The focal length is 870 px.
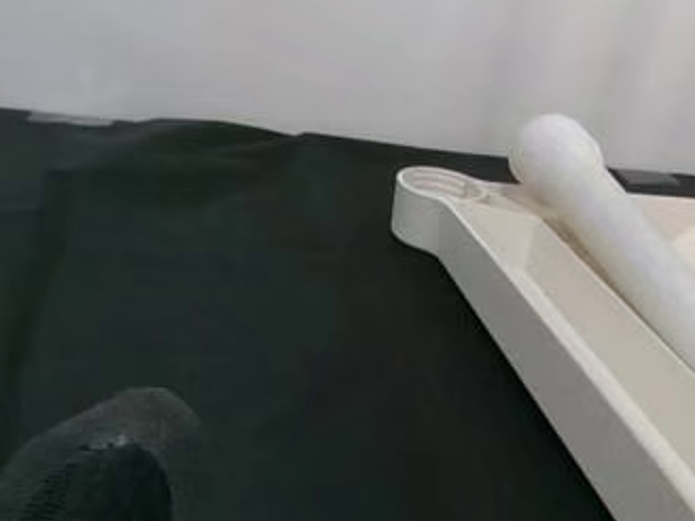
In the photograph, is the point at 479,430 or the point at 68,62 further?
the point at 68,62

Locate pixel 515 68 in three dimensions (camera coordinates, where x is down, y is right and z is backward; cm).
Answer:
(-15.0, 13.3, -67.6)

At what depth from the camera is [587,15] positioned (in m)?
0.671

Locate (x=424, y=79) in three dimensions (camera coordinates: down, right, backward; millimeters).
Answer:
(-138, 60, -662)

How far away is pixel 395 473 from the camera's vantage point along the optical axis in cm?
30.1

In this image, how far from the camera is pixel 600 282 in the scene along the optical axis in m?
0.394

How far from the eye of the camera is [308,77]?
0.640 m

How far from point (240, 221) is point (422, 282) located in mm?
110

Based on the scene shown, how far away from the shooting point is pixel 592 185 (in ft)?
1.470

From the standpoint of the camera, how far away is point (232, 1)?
60.6 cm

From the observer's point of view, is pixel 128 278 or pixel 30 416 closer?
pixel 30 416

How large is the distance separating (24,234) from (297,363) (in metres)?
0.163

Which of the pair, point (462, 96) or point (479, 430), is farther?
point (462, 96)

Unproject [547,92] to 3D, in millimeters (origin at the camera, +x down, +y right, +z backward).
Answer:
(-135, 162, -691)

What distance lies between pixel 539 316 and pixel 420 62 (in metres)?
0.362

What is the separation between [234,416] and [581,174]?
23.9 centimetres

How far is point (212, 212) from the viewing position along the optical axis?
491 mm

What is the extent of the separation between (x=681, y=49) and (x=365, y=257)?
396 mm

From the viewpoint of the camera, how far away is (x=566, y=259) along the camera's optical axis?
0.419 meters

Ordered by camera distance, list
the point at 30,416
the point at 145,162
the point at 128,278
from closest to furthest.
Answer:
the point at 30,416 → the point at 128,278 → the point at 145,162

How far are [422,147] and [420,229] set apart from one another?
0.238 m

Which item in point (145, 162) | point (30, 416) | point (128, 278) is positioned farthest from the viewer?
point (145, 162)

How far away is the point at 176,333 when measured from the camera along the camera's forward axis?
1.205 feet
